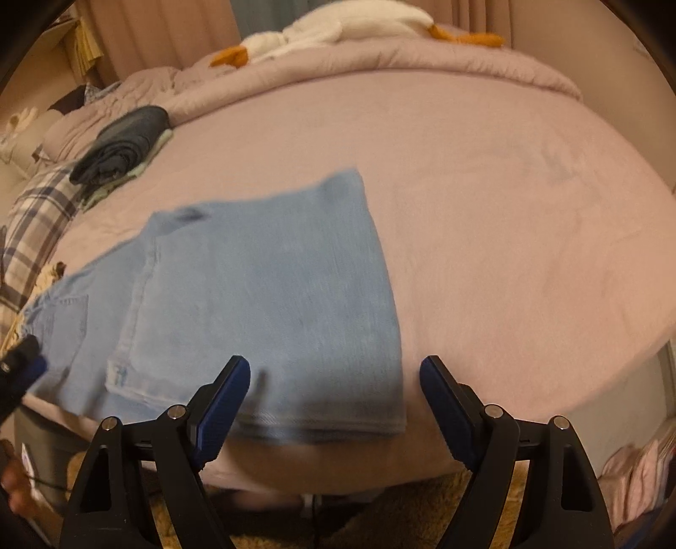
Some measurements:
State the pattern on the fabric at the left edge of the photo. Plaid
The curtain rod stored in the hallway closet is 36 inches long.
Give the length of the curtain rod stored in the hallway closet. 36 inches
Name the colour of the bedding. Pale pink
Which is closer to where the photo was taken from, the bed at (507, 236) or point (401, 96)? The bed at (507, 236)
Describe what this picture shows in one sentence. A two-jawed gripper faces a bed with pink bedding, where a partly folded blue denim garment lies near a dark rolled-up cloth and a white plush toy.
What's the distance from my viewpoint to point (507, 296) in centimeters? 14.0 cm
